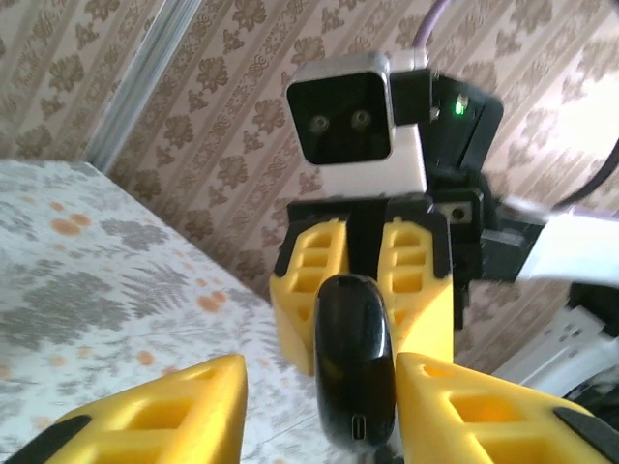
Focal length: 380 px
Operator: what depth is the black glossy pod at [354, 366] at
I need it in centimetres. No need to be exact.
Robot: About 9 cm.
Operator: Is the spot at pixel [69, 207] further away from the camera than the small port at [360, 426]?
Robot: Yes.
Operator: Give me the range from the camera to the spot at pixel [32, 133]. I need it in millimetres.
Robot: About 637 mm.
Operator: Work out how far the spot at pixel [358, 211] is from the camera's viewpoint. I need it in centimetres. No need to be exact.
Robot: About 18 cm.
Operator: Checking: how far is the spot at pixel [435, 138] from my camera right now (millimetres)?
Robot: About 229 mm.
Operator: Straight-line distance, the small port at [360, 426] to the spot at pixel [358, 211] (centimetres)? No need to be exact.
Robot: About 11 cm.
